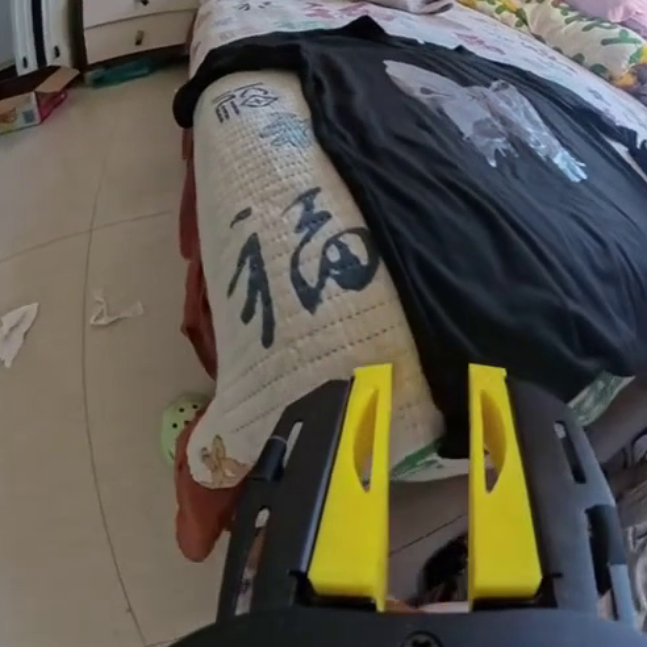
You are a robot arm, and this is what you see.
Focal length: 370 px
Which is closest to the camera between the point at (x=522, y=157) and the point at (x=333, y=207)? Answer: point at (x=333, y=207)
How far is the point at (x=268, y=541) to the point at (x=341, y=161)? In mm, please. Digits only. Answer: 271
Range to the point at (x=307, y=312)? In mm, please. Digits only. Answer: 215
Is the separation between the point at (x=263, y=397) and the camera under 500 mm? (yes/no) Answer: yes
